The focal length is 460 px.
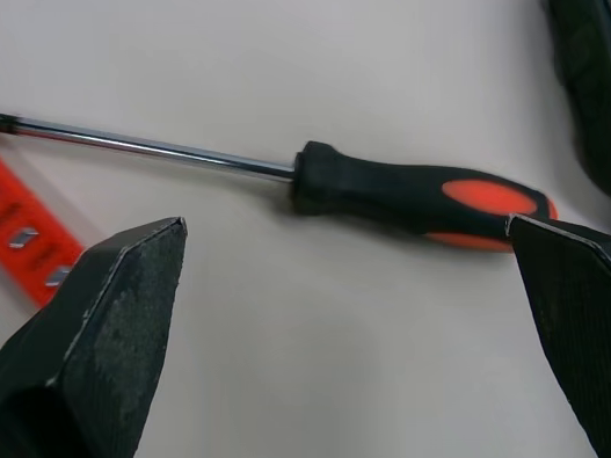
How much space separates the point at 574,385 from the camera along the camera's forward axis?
7.3 centimetres

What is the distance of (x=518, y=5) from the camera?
206 millimetres

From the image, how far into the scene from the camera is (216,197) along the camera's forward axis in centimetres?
15.4

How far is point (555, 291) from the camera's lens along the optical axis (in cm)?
7.8

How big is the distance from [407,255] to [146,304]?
9.9 centimetres

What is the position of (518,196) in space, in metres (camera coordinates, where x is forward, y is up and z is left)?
(0.152, 0.011, -0.073)

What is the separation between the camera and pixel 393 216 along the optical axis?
15.2 centimetres

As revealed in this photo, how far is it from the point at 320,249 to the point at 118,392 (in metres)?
0.09

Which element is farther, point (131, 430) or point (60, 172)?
point (60, 172)

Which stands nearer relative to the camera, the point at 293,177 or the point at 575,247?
the point at 575,247

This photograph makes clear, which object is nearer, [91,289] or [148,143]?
[91,289]

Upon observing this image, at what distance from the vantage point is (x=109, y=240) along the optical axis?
0.259 feet

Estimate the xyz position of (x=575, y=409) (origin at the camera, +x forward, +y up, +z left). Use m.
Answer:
(0.073, -0.030, -0.044)

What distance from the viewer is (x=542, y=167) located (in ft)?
0.58

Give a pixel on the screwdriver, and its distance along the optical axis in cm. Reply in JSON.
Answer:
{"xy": [354, 183], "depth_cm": 15.0}

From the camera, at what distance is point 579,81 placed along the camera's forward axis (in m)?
0.19

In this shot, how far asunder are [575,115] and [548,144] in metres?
0.03

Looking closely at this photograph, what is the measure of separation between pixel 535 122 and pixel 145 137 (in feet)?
0.51
